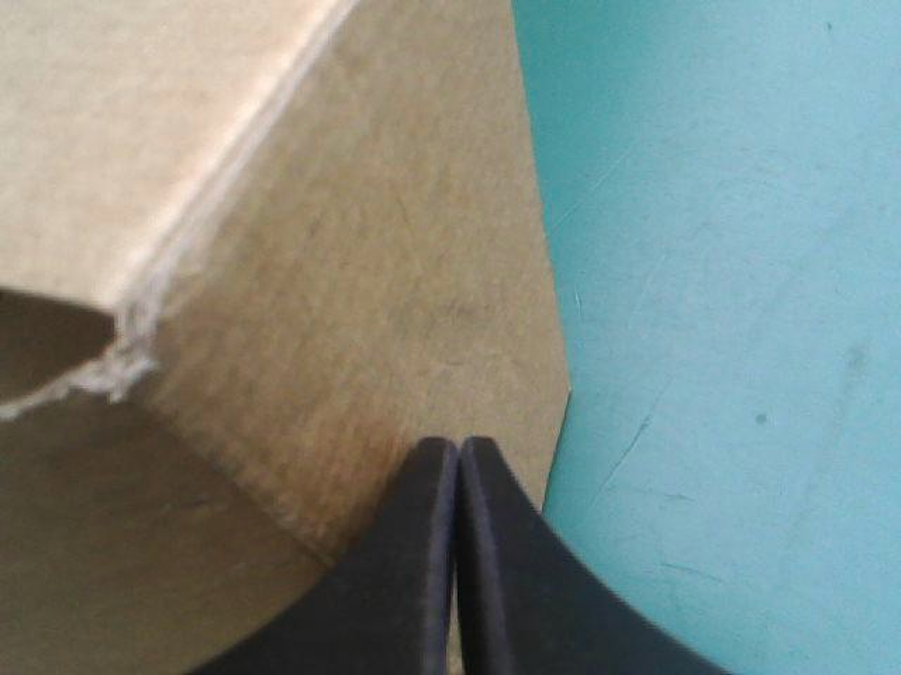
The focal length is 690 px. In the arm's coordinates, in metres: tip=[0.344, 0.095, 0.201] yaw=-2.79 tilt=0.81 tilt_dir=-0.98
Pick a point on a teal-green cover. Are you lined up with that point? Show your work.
Teal-green cover: pixel (704, 211)
Where the gripper would land if it went straight down: (539, 551)
Gap right in the picture ≈ 0.069 m
Gap up in the picture ≈ 0.124 m
Picture right, in the arm's axes = (cos(yaw), sin(yaw)) = (cos(-2.79), sin(-2.79)) = (-0.939, -0.344)
Picture up, in the arm's axes = (-sin(yaw), cos(yaw)) = (0.344, -0.939)
Move = gap right × picture right + gap up × picture up = 0.069 × (-0.939, -0.344) + 0.124 × (0.344, -0.939) = (-0.022, -0.140) m
Target = tip + move = (0.344, 0.095) + (-0.022, -0.140) = (0.322, -0.045) m
Length of the move = √((-0.022)² + (-0.140)²) = 0.142 m
Lined up (within 0.02 m)? 0.142 ≥ 0.02, so no
